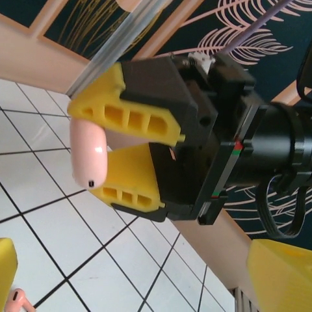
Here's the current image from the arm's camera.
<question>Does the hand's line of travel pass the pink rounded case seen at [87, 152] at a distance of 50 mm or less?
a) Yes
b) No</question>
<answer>a</answer>
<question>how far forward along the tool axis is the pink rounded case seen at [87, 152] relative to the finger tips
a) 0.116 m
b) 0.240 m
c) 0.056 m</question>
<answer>c</answer>
